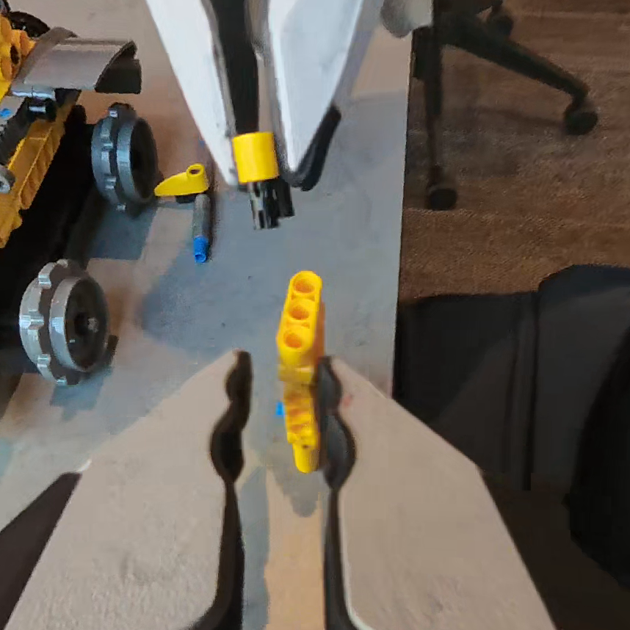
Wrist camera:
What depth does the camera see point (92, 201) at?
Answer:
~10.2 in.
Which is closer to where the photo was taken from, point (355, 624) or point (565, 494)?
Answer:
Point (355, 624).
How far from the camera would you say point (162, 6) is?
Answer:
~5.0 in.
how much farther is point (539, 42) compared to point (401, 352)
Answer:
~49.6 in.
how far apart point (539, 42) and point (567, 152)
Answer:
~16.0 in.
